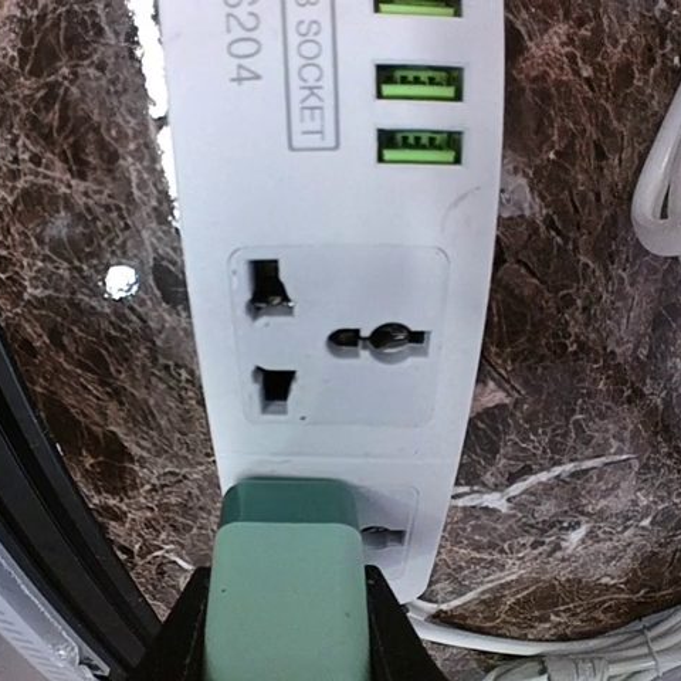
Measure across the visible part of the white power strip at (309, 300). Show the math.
True size ≈ 4.8 cm
Edges: (192, 300), (485, 300)
Apparent size = 485 - 192 = 293 px
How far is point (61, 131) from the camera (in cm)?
9.4
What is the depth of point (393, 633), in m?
0.069
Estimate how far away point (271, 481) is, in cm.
9.5
